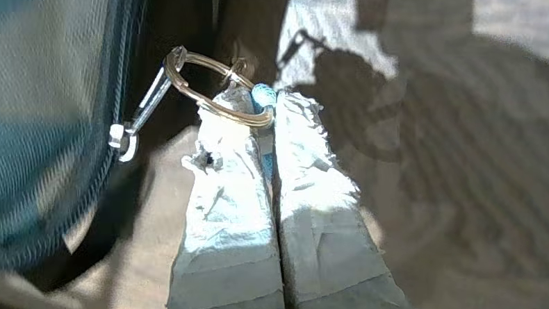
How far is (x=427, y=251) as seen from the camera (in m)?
0.326

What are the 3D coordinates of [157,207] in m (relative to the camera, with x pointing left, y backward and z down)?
(0.089, -0.333, 0.040)

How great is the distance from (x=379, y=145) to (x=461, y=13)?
0.093m

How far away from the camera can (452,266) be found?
12.93 inches

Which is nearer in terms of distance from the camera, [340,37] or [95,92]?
[95,92]

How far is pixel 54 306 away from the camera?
37.3 centimetres

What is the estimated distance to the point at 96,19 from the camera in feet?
0.401

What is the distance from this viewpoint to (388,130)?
0.986ft

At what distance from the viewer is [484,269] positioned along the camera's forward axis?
12.84 inches

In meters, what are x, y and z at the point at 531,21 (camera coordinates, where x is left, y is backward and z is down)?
(-0.148, -0.273, -0.078)

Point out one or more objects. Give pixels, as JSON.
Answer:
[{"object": "metal ring", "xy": [222, 89]}]

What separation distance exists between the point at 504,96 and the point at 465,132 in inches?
1.20

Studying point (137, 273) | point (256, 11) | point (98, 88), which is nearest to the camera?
point (98, 88)

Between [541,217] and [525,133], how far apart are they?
2.29 inches

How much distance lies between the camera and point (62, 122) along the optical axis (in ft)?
0.435

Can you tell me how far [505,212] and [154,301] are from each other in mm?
266

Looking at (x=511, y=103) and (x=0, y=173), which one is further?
(x=511, y=103)

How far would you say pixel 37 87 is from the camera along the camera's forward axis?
0.129m
